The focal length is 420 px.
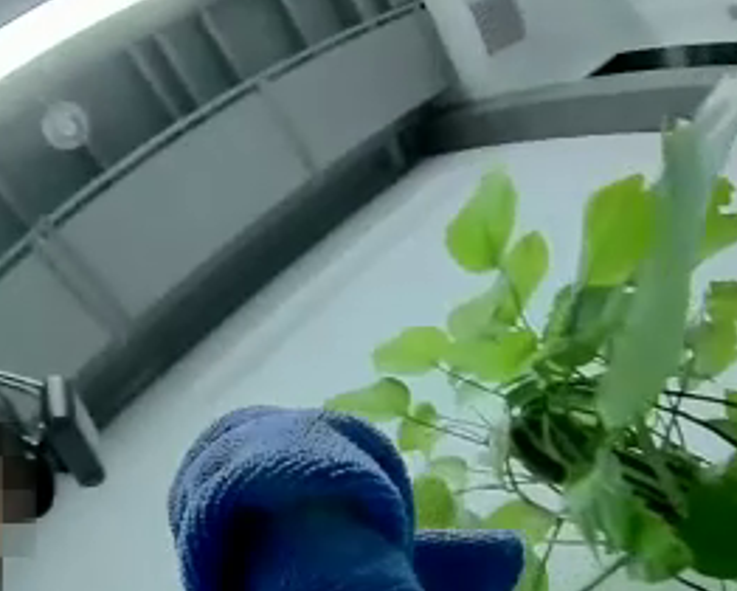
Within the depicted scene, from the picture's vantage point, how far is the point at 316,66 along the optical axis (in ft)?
7.795

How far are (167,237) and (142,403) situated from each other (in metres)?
0.918

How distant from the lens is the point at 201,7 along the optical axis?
2.244 metres

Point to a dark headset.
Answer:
(71, 431)

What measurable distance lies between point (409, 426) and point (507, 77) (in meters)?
3.042

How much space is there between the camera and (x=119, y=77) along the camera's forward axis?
2.010m

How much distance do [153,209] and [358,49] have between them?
158.8 centimetres

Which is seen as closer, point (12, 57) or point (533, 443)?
point (533, 443)

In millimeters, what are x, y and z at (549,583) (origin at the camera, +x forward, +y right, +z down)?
(648, 352, 505)

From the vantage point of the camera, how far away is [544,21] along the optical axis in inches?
125.56

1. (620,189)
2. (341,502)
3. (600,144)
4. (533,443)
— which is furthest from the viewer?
(600,144)

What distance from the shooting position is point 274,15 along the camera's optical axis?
255.2cm

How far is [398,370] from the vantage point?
62.7 centimetres

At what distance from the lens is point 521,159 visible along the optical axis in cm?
242.0

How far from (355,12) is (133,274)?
2.336 meters

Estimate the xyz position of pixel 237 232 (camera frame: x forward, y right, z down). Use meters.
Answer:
(2.185, -0.672, -0.346)

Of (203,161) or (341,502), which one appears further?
(203,161)

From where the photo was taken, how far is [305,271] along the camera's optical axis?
98.64 inches
